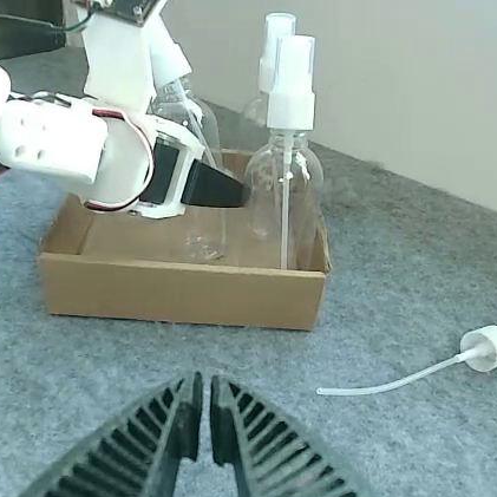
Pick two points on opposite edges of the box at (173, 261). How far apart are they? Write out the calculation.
True size ≈ 15.0 cm
Endpoints: (40, 253), (327, 272)
Size in the image = √((327 − 40)² + (272 − 253)²) = 288 px
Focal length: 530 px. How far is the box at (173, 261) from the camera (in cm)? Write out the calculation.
Depth = focal length × true size ÷ size in the image = 530 × 15.0 ÷ 288 = 27.6 cm
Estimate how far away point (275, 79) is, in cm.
25.0
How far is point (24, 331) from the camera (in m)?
0.288
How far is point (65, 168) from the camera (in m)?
0.214
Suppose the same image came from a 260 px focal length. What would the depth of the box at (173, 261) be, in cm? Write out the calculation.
Depth = focal length × true size ÷ size in the image = 260 × 15.0 ÷ 288 = 13.5 cm
